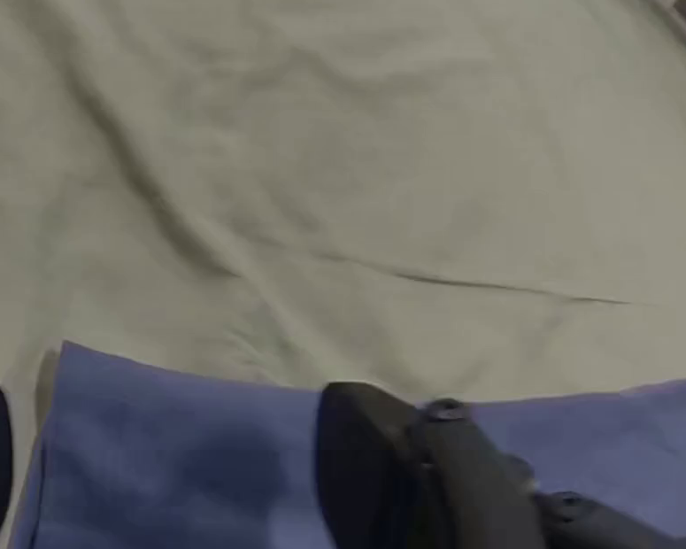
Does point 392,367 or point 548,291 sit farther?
point 548,291

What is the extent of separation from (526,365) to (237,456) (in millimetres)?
125

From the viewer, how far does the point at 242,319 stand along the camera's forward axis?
15.8cm

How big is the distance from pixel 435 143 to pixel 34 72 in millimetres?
193

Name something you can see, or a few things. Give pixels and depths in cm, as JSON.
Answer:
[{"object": "blue cloth", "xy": [173, 544], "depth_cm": 11.5}]

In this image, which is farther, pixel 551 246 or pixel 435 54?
pixel 435 54

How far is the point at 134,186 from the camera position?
0.533 ft

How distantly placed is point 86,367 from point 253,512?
61 millimetres

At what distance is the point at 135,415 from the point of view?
0.409 ft

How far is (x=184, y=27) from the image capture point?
0.22m

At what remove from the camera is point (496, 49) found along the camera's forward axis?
348 millimetres

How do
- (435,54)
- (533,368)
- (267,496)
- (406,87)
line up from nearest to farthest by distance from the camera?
(267,496) < (533,368) < (406,87) < (435,54)

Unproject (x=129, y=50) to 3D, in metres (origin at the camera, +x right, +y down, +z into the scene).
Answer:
(-0.092, -0.100, 0.193)

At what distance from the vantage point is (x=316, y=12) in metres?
0.27

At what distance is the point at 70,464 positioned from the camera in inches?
4.38

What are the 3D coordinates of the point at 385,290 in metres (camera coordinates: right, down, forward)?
(0.016, 0.006, 0.190)

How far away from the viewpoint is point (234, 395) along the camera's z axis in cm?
14.0

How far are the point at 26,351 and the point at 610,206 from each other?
323 mm
